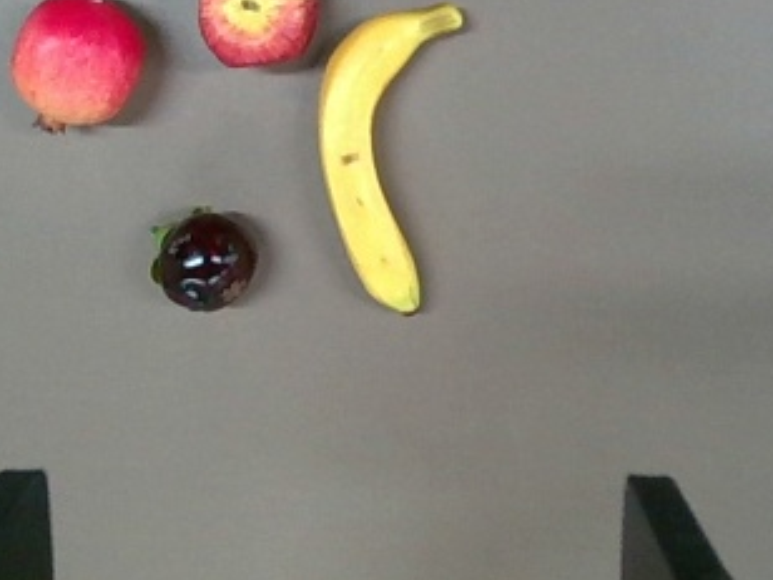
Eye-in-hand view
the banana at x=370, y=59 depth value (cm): 57.5
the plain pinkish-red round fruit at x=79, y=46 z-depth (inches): 21.7
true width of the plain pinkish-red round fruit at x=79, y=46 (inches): 3.0
